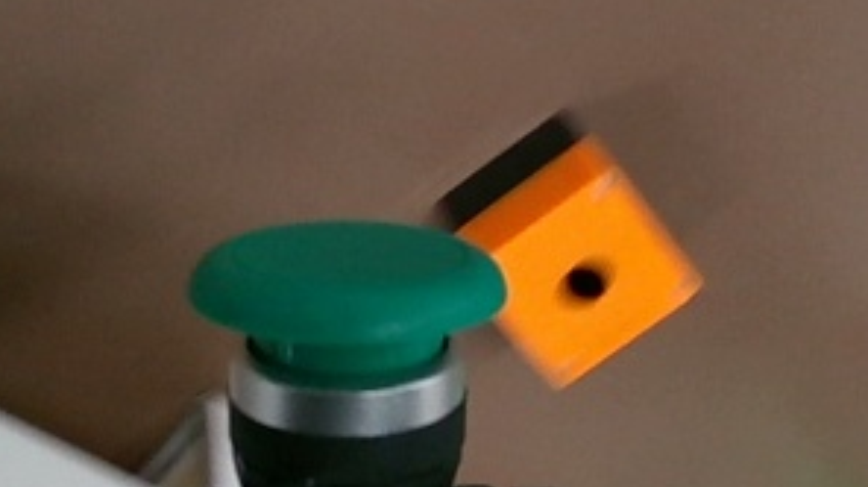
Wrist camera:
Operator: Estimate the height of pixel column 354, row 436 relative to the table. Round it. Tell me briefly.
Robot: Pixel column 354, row 436 is 34 centimetres above the table.
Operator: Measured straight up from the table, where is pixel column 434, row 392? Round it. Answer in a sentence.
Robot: Measured up from the table, pixel column 434, row 392 is at 34 centimetres.
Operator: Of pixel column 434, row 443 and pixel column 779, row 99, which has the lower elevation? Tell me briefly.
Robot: The one that's lower is pixel column 779, row 99.
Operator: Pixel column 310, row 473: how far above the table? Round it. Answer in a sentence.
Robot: Measured up from the table, pixel column 310, row 473 is at 34 centimetres.
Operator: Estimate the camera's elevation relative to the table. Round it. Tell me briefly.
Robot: The camera is 44 centimetres above the table.
